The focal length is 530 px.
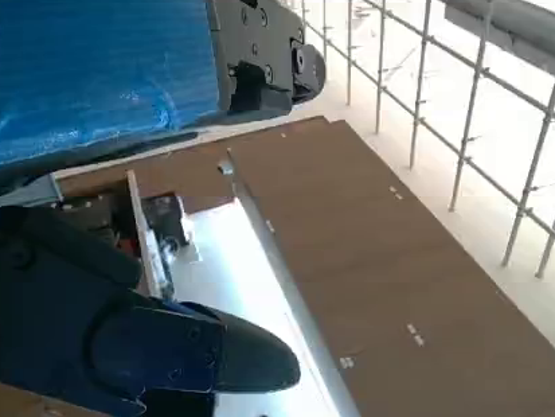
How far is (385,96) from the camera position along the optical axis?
3917 mm

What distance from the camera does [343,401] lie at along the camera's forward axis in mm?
2032

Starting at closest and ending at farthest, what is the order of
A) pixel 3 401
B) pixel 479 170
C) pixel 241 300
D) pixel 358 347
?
1. pixel 3 401
2. pixel 358 347
3. pixel 241 300
4. pixel 479 170

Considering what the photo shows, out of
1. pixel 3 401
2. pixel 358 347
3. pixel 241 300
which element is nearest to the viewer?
pixel 3 401

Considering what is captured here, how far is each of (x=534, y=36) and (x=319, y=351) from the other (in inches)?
74.31

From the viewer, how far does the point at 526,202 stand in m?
2.94

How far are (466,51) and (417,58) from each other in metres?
0.46

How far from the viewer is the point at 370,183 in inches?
119.60

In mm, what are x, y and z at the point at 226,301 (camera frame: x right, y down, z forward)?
(-259, 472, 2627)

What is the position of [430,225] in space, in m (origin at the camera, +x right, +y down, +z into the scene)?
(0.769, 0.089, 2.728)

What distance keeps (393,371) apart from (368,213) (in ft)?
3.24

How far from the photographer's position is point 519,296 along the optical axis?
2.62 m

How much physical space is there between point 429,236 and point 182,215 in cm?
133.7

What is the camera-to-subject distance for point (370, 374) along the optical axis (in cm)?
205.4

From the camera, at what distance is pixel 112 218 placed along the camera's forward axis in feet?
10.05

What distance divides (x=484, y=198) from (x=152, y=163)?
6.732ft

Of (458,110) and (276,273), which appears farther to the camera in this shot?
(458,110)

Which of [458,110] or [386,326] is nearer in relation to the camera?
[386,326]

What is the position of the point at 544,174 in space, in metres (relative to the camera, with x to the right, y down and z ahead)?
(1.386, -0.174, 2.862)

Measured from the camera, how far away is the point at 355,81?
165.20 inches

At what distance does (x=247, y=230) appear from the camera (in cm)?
303.0

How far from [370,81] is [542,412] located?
108.06 inches

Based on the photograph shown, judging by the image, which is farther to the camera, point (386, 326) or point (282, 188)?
point (282, 188)
